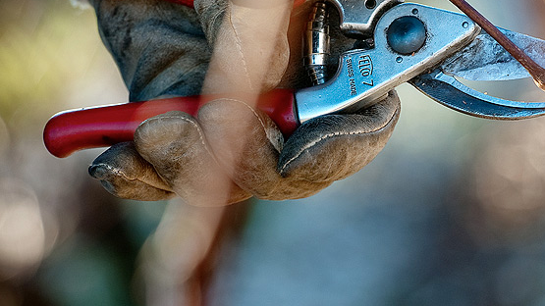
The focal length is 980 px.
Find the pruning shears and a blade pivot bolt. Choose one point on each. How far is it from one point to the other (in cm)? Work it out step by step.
Pruning shears: at (358, 72), depth ≈ 38.7 cm
Blade pivot bolt: at (406, 34), depth ≈ 38.6 cm
Difference in the image plane ≈ 2.4 cm
Depth difference = 38.7 - 38.6 = 0.1 cm
Total distance = √(difference in the image plane² + depth difference²) = √(2.4² + 0.1²) = 2.4 cm
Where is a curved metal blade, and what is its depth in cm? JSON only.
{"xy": [476, 100], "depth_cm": 38.0}
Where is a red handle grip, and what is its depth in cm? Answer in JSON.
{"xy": [135, 113], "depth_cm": 38.2}
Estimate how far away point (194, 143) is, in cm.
35.8
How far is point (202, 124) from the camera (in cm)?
35.6
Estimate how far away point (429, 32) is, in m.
0.386
